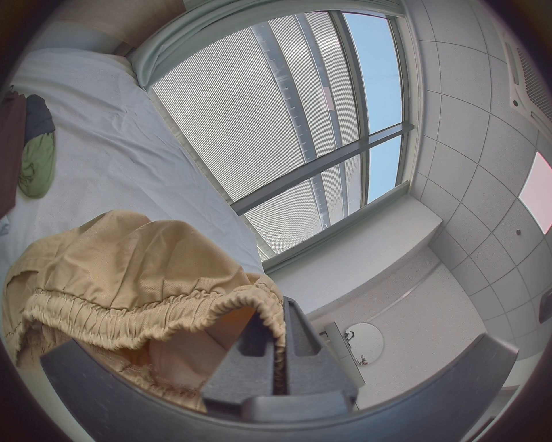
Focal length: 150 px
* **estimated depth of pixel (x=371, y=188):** 6.6 ft
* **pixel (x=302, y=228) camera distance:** 6.4 ft
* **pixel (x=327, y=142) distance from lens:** 4.6 ft
